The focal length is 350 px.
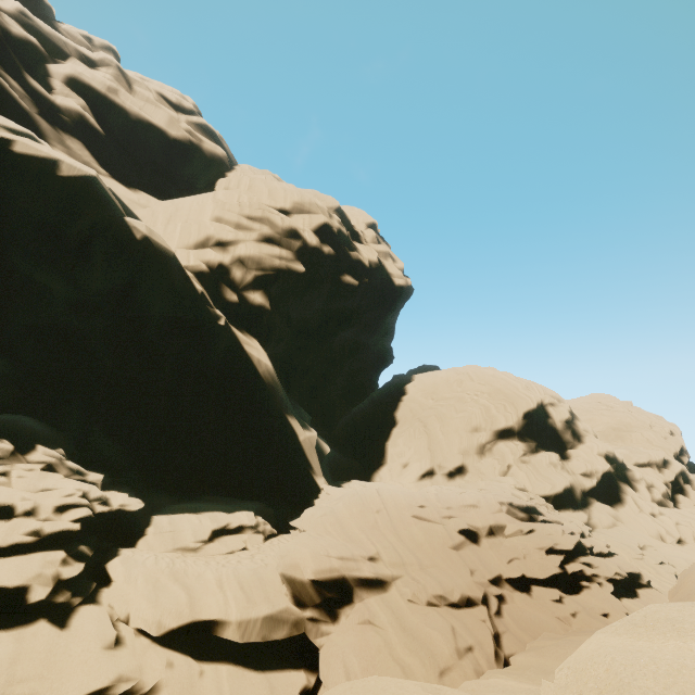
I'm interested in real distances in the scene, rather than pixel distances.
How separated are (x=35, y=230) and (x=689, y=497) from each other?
53.4m

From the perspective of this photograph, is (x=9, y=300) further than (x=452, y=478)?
No

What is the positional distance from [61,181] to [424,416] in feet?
80.8

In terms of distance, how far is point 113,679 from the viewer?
707 centimetres

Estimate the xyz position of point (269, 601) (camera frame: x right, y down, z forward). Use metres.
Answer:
(-2.12, 6.94, 9.51)

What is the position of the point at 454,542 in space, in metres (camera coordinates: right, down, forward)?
(4.40, 8.02, 14.30)

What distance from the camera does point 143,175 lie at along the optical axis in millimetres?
32844

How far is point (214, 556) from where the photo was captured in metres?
11.9

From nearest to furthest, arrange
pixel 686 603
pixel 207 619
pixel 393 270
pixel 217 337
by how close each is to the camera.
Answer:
pixel 686 603, pixel 207 619, pixel 217 337, pixel 393 270

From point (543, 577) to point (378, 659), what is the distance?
8.83 metres

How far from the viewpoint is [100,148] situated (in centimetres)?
2905

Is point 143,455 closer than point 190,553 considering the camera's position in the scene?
No

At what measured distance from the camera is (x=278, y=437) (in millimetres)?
19609

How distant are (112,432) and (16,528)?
23.9ft

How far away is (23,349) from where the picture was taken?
49.1 feet

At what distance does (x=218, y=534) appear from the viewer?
42.7ft

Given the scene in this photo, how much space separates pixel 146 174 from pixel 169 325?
23579 mm

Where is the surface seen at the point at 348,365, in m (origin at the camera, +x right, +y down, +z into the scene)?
(0.06, 1.83, 35.53)

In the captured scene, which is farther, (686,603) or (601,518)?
(601,518)

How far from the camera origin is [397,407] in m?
28.8

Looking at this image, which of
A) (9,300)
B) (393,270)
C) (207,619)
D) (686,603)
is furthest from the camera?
(393,270)

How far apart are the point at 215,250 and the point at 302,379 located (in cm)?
1158

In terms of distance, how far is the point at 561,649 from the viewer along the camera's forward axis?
7.07 meters
